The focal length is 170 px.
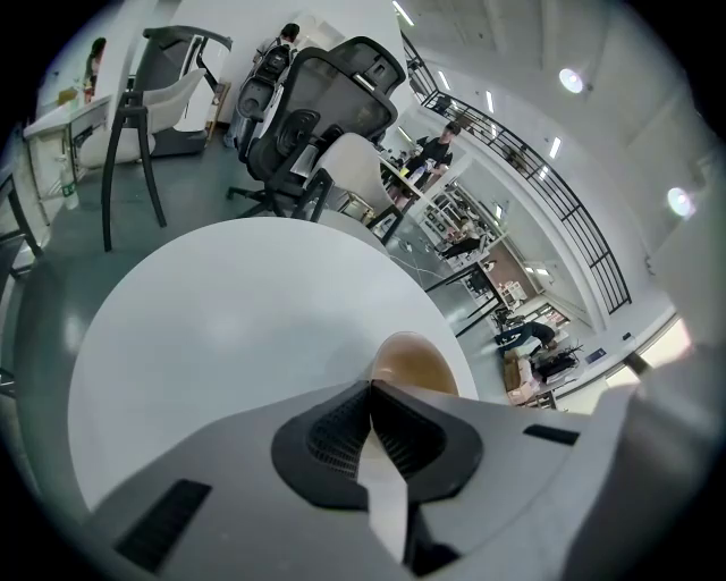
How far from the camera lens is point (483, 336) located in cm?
278.0

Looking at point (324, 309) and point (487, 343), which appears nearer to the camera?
point (324, 309)

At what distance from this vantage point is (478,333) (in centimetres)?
268.2

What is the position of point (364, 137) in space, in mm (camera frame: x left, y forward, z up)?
(0, 671, 774)

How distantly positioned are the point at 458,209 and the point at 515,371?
3724 mm

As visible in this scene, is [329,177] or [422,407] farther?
[329,177]

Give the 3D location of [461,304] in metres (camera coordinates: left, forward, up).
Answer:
(-1.713, 2.814, -0.181)

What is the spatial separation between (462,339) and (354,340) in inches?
94.38

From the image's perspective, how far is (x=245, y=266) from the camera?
0.447 ft

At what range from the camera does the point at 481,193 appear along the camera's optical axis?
3.483m

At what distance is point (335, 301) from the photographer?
186 mm

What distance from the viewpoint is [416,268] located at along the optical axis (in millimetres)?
2360

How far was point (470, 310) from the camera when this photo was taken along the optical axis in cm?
302.9

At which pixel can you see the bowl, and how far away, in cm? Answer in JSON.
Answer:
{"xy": [414, 364], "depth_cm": 15.7}

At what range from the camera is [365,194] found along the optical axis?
85.9cm

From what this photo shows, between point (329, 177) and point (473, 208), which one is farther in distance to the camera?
point (473, 208)

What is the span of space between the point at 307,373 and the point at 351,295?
105 mm

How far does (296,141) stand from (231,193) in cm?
69.1
